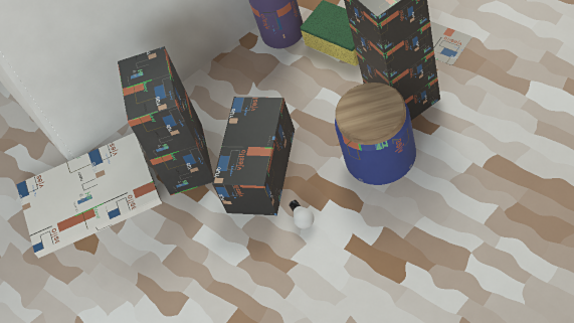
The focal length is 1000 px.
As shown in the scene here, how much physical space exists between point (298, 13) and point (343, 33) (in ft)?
0.23

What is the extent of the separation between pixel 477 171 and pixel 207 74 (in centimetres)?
40.7

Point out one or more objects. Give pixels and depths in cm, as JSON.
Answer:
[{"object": "jar", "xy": [375, 133], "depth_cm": 115.1}, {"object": "box", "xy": [165, 121], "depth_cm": 116.9}, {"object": "book", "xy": [87, 194], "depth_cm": 130.1}, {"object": "sponge", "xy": [330, 32], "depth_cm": 133.4}]

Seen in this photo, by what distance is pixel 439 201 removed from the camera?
120.0cm

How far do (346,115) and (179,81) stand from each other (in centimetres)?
22.1

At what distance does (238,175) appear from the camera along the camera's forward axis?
1196 mm

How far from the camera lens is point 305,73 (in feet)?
4.44

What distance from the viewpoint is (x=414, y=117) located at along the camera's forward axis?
1273mm

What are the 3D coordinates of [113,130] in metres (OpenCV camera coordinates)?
(-0.236, -0.042, 1.362)

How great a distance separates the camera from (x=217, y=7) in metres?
1.35

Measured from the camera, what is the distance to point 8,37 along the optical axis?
45.73 inches

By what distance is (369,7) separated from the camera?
1108 millimetres

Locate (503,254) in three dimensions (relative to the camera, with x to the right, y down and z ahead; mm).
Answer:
(248, 106, 1144)

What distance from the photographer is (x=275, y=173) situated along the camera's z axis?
1225 millimetres
